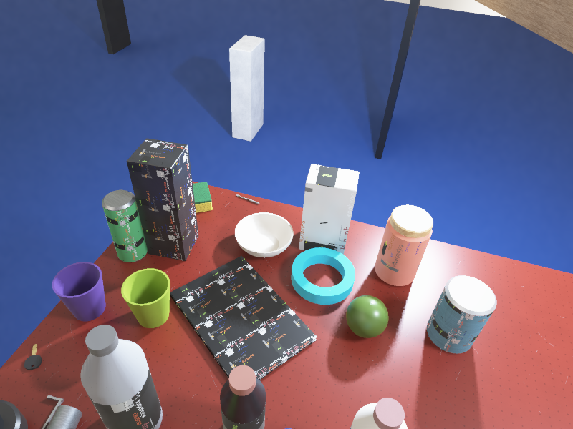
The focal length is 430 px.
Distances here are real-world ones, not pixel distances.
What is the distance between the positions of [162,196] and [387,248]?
38.5cm

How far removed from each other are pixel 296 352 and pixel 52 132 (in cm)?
214.2

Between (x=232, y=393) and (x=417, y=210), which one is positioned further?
(x=417, y=210)

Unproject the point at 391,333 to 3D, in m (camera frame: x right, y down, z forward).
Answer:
(0.172, 0.195, 0.699)

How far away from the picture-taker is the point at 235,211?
903mm

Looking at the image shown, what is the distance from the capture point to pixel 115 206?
0.69 m

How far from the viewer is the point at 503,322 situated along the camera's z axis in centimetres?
72.6

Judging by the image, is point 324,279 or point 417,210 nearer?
point 417,210

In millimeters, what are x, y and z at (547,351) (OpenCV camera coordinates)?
(421, 221, 689)

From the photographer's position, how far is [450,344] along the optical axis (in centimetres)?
66.0

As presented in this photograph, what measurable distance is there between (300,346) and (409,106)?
7.730 ft

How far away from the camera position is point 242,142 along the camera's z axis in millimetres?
2294

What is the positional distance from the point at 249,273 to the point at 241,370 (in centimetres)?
29.0

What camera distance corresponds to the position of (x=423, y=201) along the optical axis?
6.563ft

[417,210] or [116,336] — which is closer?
[116,336]

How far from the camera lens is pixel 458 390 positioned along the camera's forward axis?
2.074ft

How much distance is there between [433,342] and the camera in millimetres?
683
